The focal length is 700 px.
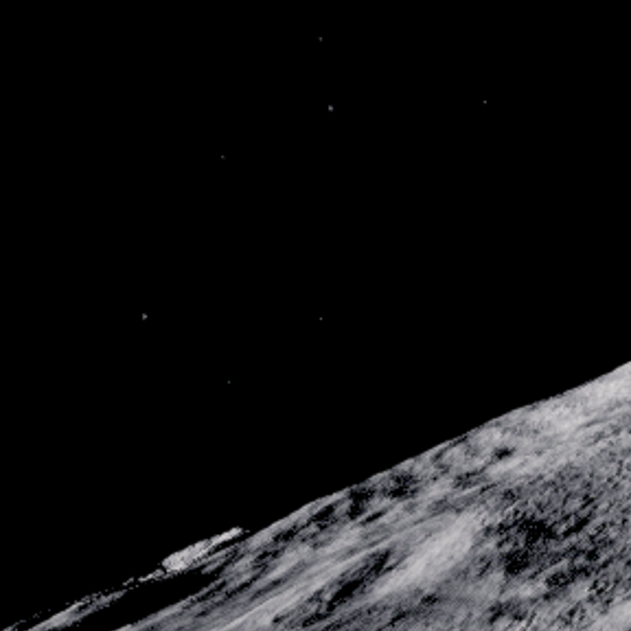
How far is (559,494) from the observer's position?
57059 millimetres

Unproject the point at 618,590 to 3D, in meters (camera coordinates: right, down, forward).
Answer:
(11.83, 10.79, 24.72)

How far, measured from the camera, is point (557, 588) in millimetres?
30006

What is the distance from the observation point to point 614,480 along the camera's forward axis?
5274 centimetres

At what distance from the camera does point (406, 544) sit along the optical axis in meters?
70.3

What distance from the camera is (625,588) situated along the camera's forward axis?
2464 centimetres

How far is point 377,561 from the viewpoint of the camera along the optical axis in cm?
6817

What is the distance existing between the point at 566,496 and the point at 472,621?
27796 millimetres

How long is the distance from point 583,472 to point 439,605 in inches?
1177

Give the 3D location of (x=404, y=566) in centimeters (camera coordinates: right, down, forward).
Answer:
(816, 2307, 6053)

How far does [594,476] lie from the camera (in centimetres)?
5770

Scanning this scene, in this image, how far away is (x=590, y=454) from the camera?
7221 cm

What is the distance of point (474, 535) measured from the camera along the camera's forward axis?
5661 cm

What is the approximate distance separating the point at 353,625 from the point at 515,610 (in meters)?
17.2

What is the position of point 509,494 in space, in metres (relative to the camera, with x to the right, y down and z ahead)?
(20.77, 19.34, 70.54)
